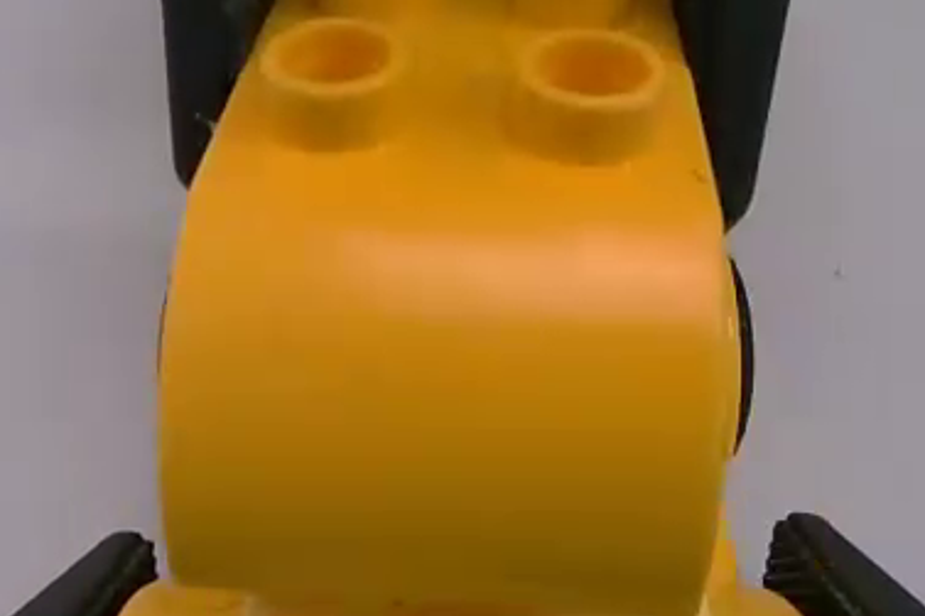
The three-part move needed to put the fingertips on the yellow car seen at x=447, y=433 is 0 mm left, 37 mm up and 24 mm back.
